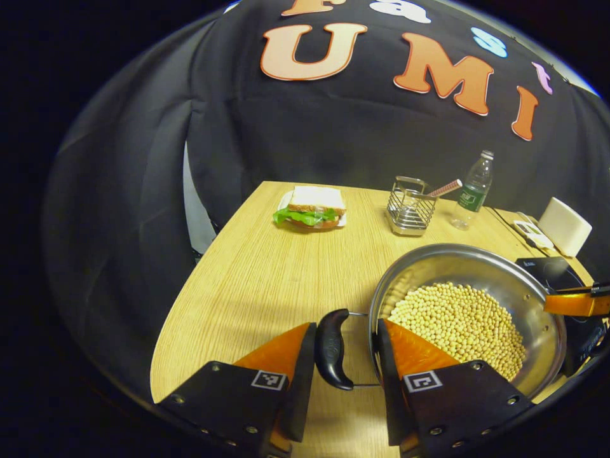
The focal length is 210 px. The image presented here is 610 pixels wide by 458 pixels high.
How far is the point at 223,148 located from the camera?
24.52 inches

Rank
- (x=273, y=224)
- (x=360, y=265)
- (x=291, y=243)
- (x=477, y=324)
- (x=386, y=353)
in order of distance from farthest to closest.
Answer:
(x=273, y=224), (x=291, y=243), (x=360, y=265), (x=477, y=324), (x=386, y=353)

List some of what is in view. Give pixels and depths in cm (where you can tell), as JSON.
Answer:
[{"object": "wire rack", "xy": [410, 207]}, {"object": "sandwich", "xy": [312, 207], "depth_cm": 36.0}]

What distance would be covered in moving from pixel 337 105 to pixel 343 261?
1.706 feet

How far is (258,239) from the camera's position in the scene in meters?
0.346

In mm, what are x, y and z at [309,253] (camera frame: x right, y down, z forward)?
(7, 44, 320)

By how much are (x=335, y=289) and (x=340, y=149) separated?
518 mm

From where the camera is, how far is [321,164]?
646 millimetres

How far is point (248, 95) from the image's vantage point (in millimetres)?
509

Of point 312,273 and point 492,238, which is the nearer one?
point 312,273

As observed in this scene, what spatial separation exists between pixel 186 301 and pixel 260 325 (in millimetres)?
108

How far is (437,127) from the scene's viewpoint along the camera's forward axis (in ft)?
1.545

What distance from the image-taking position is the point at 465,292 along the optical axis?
0.669 ft

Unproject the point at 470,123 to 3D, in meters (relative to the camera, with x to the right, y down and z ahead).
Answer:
(0.524, -0.418, 0.418)

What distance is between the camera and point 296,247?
0.334 metres

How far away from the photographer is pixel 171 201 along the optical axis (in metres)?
0.502

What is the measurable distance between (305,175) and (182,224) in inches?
17.90

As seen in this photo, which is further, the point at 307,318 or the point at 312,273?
the point at 312,273
